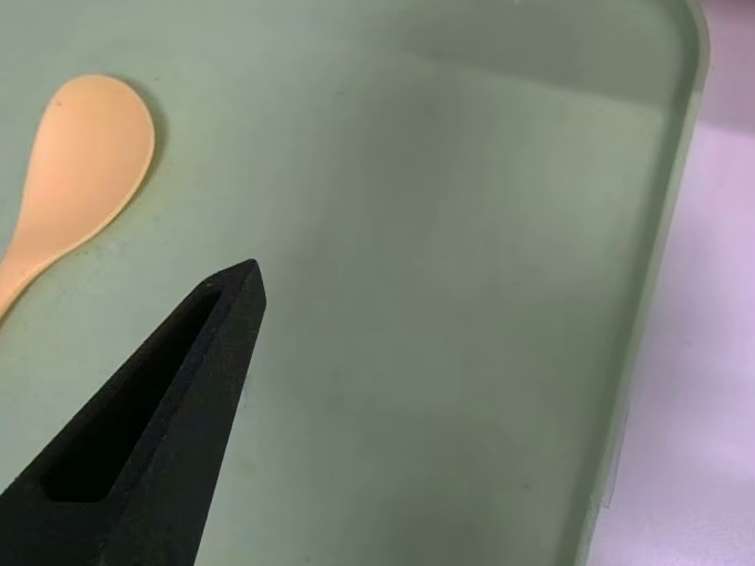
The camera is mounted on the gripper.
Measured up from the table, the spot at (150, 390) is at 122 mm.
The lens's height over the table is 208 mm.
